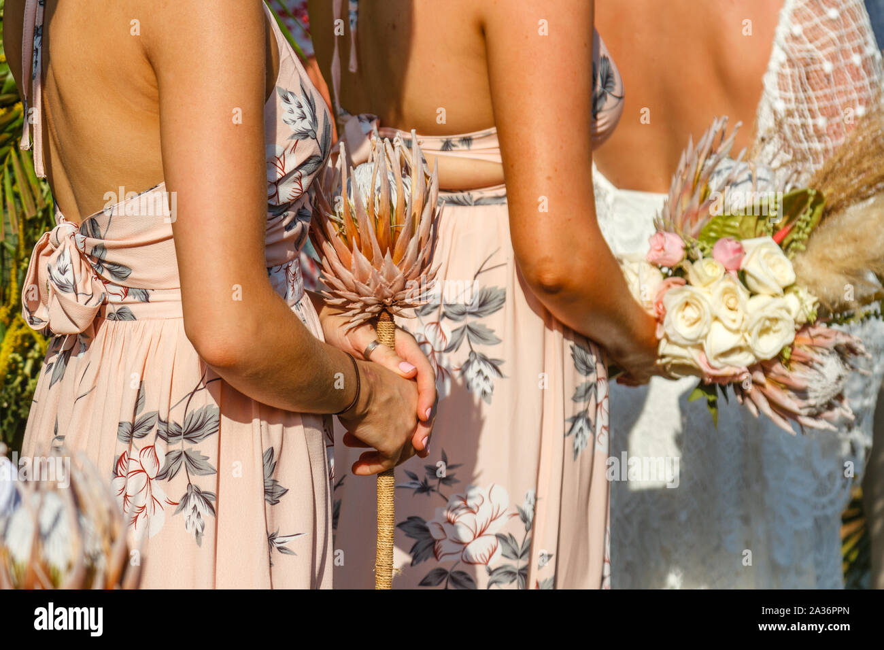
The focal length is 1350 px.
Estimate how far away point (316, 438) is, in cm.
131.5
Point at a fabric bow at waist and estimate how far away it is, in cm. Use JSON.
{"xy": [61, 285], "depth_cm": 130.1}
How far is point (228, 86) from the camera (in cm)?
114.7
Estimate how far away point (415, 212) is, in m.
1.28
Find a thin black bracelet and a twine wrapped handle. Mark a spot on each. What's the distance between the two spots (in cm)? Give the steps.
Thin black bracelet: pixel (357, 387), depth ≈ 127.5 cm
Twine wrapped handle: pixel (385, 485), depth ≈ 134.4 cm
Offset across the image ≈ 10.3 cm
Depth offset = 134.4 - 127.5 = 6.9 cm
Total distance = sqrt(offset across the image^2 + depth offset^2) = sqrt(10.3^2 + 6.9^2) = 12.4 cm
